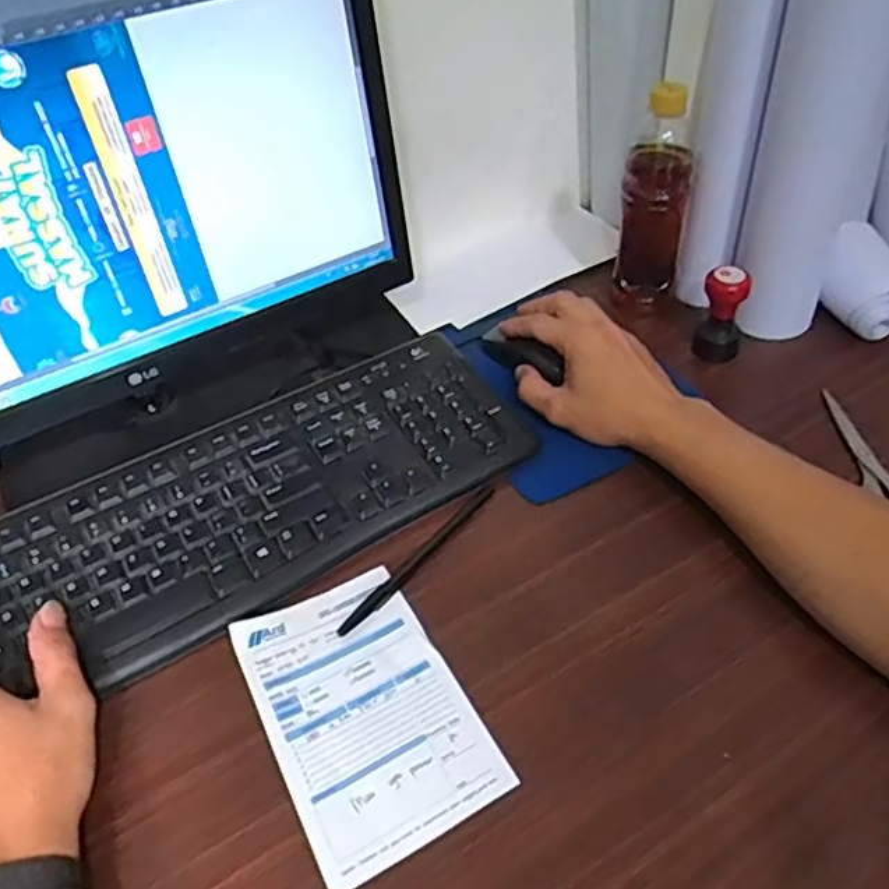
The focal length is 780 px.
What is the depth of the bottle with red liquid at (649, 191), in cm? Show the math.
Endpoints: (674, 81), (637, 301)
Actual size ≈ 18.9 cm
Size in the image = √((674 − 637)² + (301 − 81)²) = 223 px
Distance from the camera = focal length × actual size ÷ size in the image = 780 × 18.9 ÷ 223 = 66.1 cm
